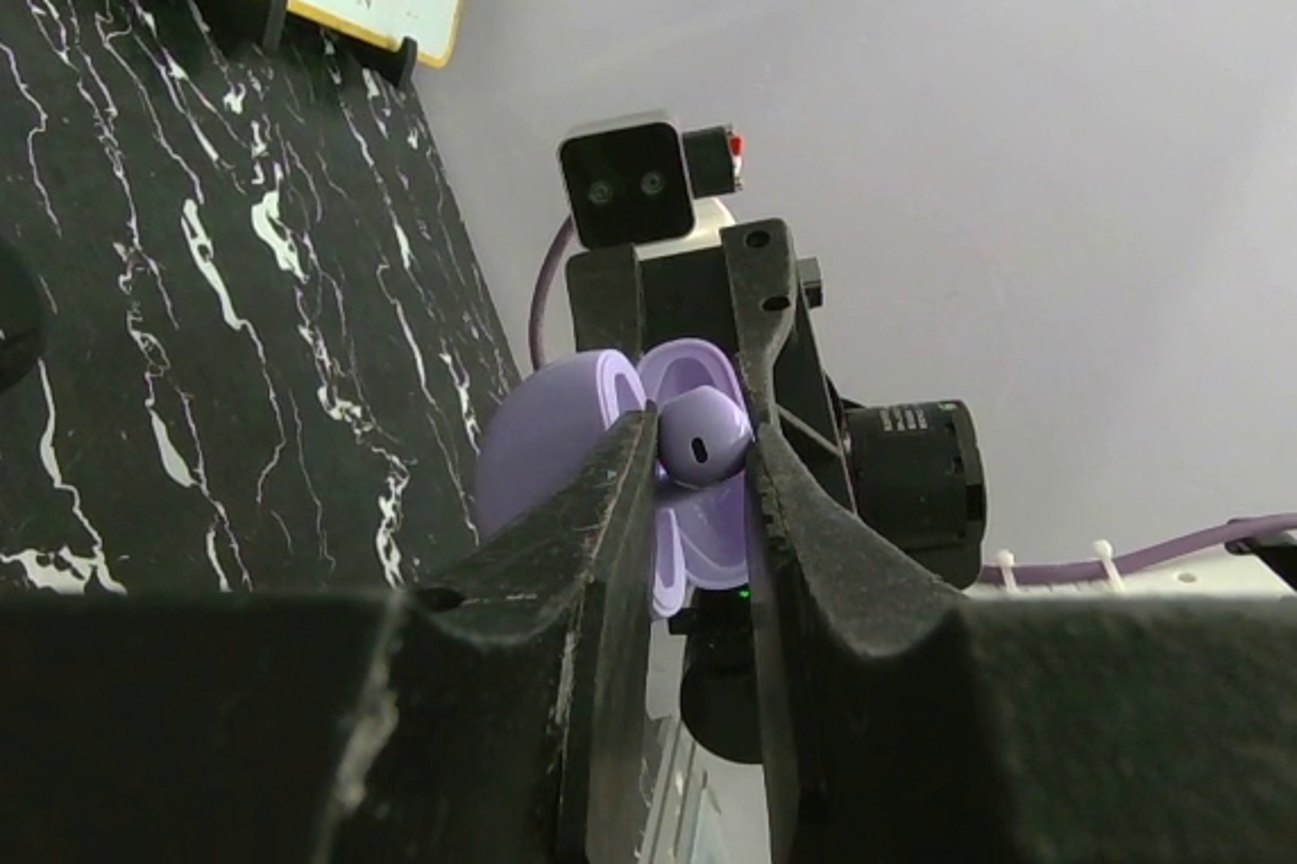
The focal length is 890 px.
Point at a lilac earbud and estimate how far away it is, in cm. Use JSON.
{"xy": [704, 427], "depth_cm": 14.5}
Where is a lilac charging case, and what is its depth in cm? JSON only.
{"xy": [552, 420], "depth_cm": 15.0}
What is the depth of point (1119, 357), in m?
0.633
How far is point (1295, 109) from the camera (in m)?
0.599
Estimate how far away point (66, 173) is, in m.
0.282
